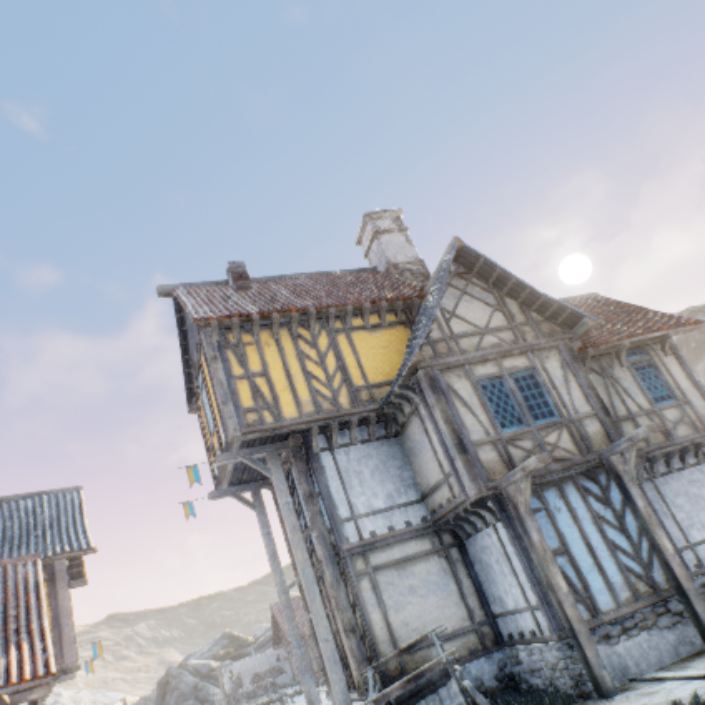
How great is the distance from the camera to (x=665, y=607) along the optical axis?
10.5 m

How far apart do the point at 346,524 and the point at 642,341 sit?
988cm

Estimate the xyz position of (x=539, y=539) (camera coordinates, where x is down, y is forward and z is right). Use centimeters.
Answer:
(363, 1018, 359)

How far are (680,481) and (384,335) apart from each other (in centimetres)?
861

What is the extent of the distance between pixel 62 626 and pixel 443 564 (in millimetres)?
11357

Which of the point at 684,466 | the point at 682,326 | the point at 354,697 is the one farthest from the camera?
the point at 682,326

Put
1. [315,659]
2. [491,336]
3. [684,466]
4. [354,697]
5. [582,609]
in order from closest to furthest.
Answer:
[582,609] → [354,697] → [491,336] → [684,466] → [315,659]

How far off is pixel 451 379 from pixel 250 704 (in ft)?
104

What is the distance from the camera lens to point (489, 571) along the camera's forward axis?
11.7m

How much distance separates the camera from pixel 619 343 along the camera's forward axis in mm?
15014

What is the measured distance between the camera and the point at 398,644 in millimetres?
10859

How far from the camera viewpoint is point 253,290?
16.0m

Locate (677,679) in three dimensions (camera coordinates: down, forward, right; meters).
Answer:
(5.46, 8.72, 5.39)

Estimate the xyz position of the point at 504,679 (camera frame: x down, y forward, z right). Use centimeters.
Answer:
(697, 1092, 323)

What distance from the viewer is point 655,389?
1491 cm

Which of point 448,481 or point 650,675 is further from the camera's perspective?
point 448,481

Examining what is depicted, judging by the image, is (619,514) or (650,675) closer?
(650,675)

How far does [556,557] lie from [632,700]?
272 centimetres

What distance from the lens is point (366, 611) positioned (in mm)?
11042

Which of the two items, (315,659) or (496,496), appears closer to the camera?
(496,496)

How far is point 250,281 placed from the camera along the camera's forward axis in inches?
636

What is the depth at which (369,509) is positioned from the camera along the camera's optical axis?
487 inches

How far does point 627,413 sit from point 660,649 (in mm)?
5976
